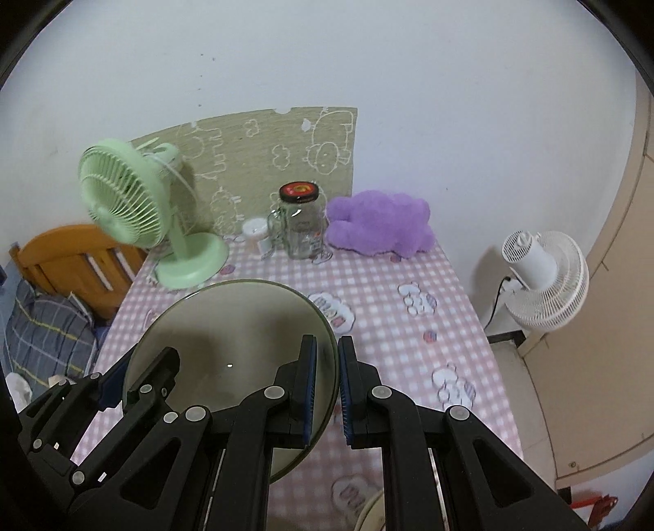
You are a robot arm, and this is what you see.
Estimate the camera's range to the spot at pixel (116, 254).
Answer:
~566 mm
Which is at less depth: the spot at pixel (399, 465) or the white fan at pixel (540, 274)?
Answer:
The spot at pixel (399, 465)
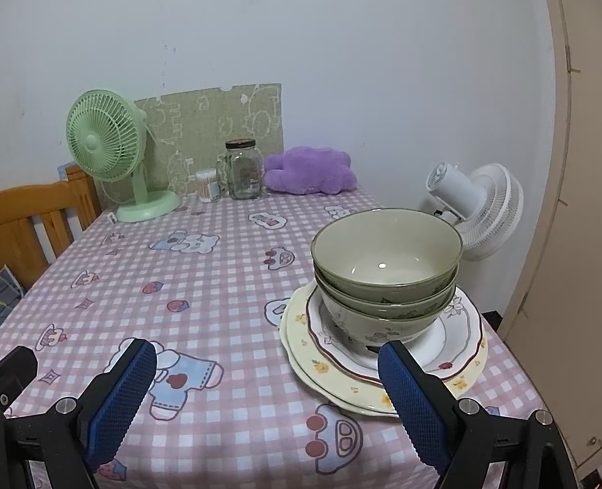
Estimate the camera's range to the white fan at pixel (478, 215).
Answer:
~685 mm
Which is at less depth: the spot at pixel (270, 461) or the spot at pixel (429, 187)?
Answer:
The spot at pixel (270, 461)
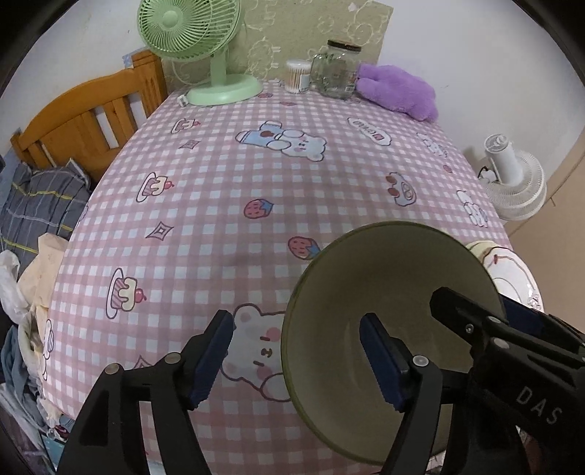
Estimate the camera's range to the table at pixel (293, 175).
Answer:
~263 mm
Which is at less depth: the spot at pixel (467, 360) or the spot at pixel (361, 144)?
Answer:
The spot at pixel (467, 360)
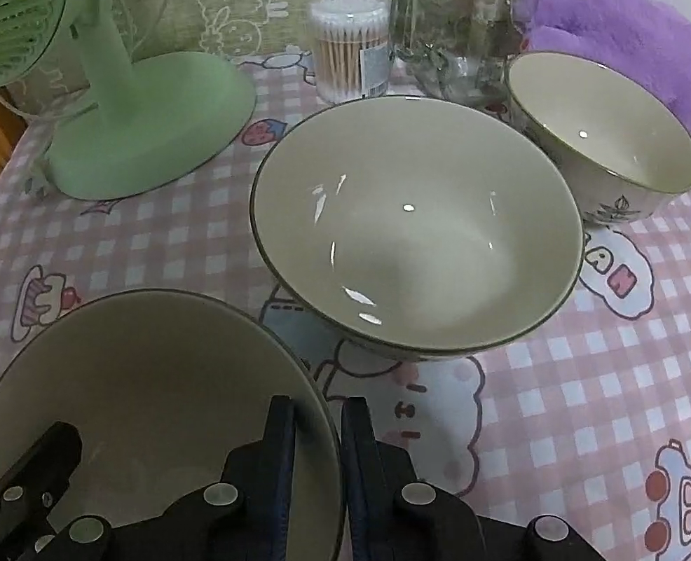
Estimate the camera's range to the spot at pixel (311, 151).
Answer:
~176 mm
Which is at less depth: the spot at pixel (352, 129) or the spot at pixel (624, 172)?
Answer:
The spot at pixel (352, 129)
